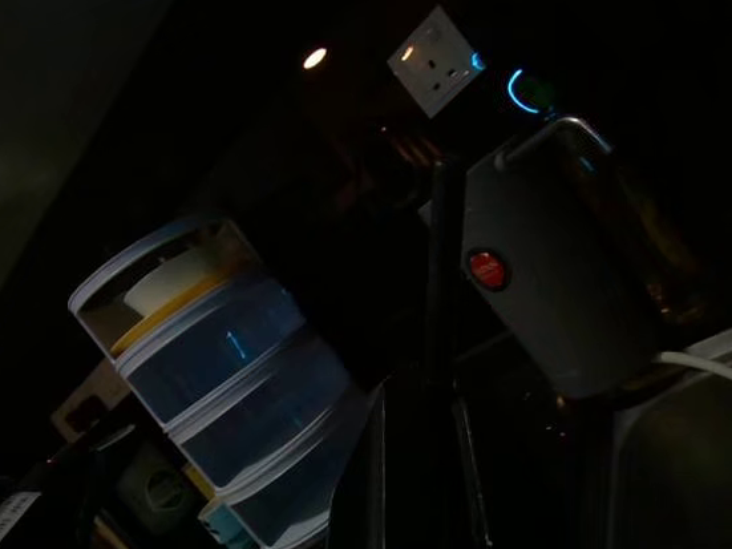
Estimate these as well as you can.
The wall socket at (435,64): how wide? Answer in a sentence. Measured across, the wall socket at (435,64) comes to 79 millimeters.
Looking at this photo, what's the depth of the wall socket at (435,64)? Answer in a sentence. From the lens, the wall socket at (435,64) is about 575 millimeters away.
